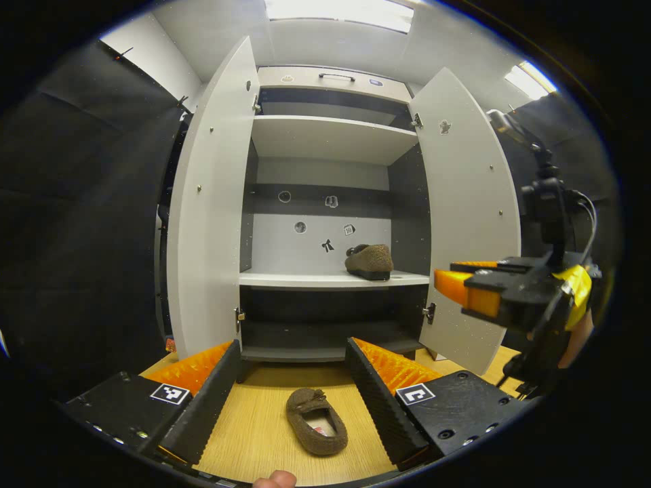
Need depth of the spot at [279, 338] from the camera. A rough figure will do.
486 millimetres
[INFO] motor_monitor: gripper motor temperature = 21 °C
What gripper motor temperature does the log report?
The log reports a gripper motor temperature of 21 °C.
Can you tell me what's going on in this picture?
A gripper with black and orange jaws faces an open cabinet, with one brown shoe on a shelf inside and another in front of it, while another robotic gripper is visible at the right.
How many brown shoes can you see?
Two brown shoes.
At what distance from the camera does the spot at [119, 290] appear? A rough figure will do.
546 millimetres
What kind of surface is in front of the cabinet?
It is a light, wood-look surface.
